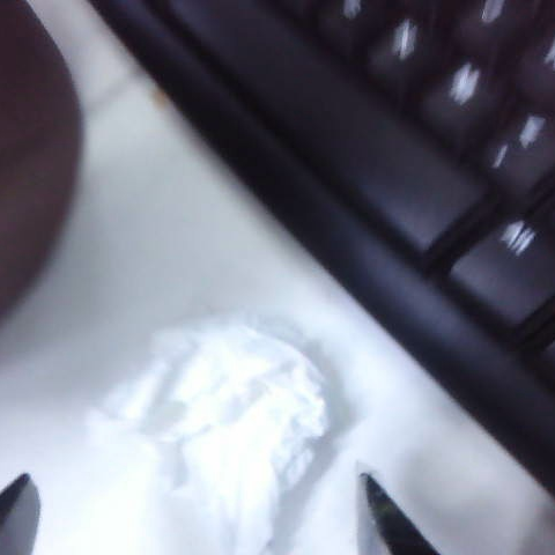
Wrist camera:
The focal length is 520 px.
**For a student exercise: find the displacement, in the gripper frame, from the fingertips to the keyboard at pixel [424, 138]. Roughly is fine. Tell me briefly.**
Head 5 centimeters right, 5 centimeters up and 6 centimeters forward.

